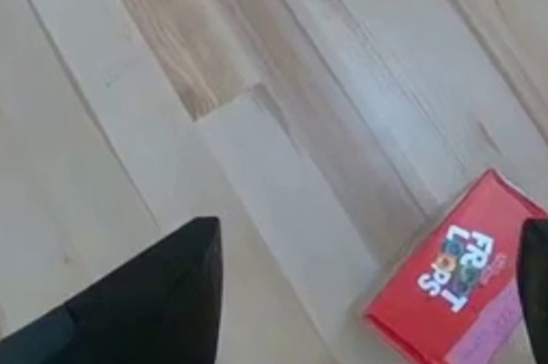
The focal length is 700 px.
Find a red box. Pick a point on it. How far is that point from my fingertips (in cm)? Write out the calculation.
Where the fingertips would meet: at (377, 249), depth ≈ 10.9 cm
Red box: at (442, 310), depth ≈ 24.2 cm
Forward = object depth − fingertip depth = 24.2 − 10.9 = 13.3 cm
Right of the fingertips ≈ 3.6 cm
Down from the fingertips ≈ 4.4 cm
Total distance = √(forward² + right² + down²) = √(13.3² + 3.6² + 4.4²) = 14.5 cm
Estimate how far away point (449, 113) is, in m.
0.387
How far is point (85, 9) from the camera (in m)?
0.407
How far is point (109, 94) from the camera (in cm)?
39.6
